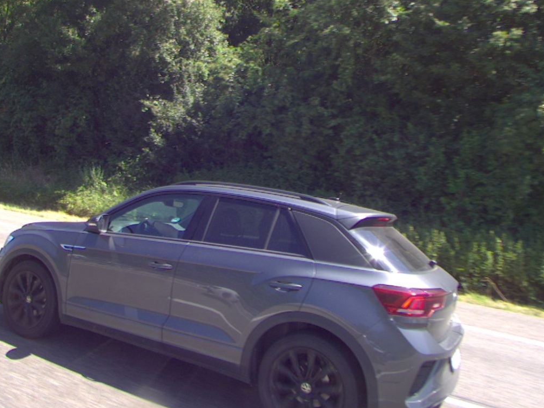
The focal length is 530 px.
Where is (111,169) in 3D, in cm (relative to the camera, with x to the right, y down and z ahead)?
(-645, -131, 2063)

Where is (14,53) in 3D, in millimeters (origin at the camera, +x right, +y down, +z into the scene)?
(-11418, -6409, 22166)

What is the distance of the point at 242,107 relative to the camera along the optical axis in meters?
18.1

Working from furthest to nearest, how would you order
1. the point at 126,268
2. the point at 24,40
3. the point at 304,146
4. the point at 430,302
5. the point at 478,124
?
the point at 24,40, the point at 304,146, the point at 478,124, the point at 126,268, the point at 430,302

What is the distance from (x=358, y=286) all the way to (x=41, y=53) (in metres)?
22.8

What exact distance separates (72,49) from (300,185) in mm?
10144

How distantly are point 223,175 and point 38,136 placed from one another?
1011 centimetres

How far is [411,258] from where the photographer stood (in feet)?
11.2

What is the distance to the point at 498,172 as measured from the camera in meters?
14.8

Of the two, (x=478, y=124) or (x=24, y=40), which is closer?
(x=478, y=124)

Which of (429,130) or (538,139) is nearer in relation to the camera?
(538,139)

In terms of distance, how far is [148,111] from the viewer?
69.2ft

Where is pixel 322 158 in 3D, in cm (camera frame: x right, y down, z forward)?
(168, -151, 1867)

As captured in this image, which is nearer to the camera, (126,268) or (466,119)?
(126,268)

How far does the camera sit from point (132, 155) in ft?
70.6

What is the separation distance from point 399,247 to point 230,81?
16273mm

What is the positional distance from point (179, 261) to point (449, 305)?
1.81 meters

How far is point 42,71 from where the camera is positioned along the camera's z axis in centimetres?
2270

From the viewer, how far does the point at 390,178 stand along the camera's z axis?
16.5m

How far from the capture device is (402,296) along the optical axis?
332 centimetres

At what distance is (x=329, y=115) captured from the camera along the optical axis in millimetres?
17056

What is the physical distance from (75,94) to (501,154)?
16794mm

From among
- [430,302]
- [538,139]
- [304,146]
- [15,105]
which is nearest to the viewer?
[430,302]
